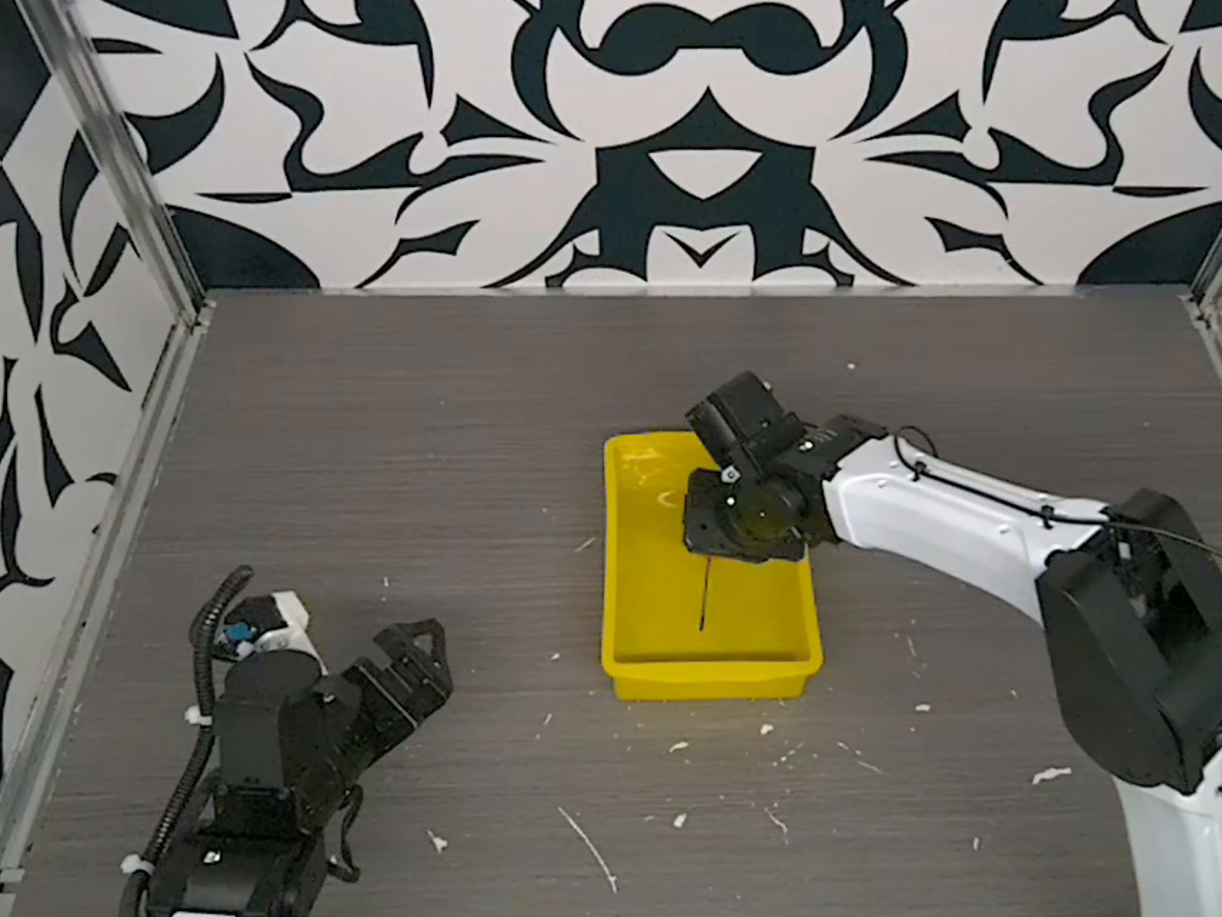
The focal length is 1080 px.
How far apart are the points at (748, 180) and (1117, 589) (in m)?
0.729
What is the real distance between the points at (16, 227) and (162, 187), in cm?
21.9
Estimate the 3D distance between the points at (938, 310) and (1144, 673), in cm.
76.0
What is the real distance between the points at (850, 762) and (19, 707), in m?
0.730
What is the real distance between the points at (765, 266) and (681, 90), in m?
0.264
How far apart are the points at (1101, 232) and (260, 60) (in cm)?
91.8
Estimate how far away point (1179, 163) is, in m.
1.145
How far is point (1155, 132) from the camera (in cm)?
112.6
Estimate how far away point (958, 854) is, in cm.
84.9
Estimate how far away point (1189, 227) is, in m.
1.209
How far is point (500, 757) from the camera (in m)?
0.903
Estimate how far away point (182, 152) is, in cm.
113.9
